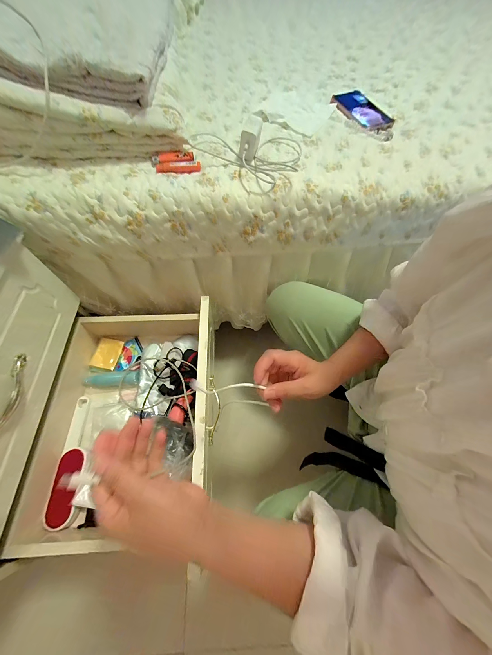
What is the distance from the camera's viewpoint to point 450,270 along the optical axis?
0.698ft

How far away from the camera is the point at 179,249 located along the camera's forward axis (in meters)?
0.471

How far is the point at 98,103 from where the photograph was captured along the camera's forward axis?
1.305 feet

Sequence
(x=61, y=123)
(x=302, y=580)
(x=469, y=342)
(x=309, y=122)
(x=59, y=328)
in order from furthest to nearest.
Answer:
1. (x=309, y=122)
2. (x=59, y=328)
3. (x=61, y=123)
4. (x=302, y=580)
5. (x=469, y=342)

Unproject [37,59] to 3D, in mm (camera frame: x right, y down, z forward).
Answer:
(-327, -420, 363)

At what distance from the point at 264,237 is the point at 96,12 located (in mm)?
515

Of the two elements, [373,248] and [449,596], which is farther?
[373,248]

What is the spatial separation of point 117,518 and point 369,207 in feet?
1.897

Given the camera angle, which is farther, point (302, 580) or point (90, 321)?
point (90, 321)

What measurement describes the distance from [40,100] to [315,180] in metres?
0.464

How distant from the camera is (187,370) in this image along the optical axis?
564mm

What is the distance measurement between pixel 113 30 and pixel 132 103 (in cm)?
12.4

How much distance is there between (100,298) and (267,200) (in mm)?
447

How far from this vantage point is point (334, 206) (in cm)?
44.6

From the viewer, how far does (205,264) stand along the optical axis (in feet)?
1.667

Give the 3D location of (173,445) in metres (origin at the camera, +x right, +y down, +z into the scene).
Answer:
(-0.130, 0.212, 0.416)

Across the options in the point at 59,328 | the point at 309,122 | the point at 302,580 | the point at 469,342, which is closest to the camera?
the point at 469,342

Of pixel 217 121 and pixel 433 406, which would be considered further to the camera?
pixel 217 121

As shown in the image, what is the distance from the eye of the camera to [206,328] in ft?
1.656

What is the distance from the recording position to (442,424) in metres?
0.196

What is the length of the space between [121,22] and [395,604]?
865mm

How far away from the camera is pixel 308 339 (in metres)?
0.473

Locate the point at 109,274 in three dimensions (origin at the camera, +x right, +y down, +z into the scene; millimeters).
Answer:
(-290, -113, 493)
